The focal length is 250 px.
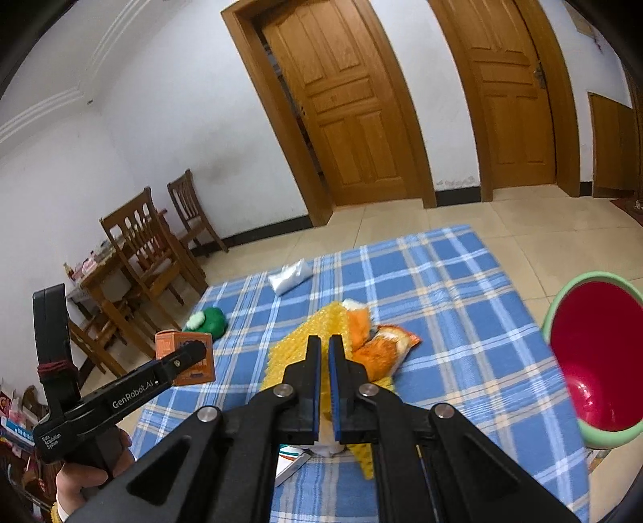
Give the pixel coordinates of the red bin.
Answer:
[595,361]

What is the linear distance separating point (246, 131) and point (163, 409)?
188.7 cm

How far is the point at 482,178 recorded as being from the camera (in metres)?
1.349

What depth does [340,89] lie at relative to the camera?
4.736 ft

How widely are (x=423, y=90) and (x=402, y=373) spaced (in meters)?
1.627

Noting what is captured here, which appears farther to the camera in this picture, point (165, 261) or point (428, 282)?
point (165, 261)

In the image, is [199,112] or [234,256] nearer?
[199,112]

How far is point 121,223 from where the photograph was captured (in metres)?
0.993

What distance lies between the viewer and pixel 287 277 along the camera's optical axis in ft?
1.332

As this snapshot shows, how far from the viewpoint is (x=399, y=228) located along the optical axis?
154.4 centimetres

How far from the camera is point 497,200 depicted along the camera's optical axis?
4.562 feet

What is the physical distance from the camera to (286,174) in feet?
5.792

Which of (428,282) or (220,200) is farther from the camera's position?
(220,200)

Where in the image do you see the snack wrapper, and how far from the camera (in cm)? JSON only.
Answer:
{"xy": [385, 345], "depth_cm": 21.1}

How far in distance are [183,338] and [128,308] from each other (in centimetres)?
163.9

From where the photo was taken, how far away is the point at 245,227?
2.213 m

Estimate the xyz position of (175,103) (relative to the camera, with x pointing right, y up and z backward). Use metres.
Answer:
(-1.292, 1.543, -1.462)

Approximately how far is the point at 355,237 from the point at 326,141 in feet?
2.883

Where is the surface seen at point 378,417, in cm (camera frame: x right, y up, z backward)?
(1.7, -4.2, -6.5)
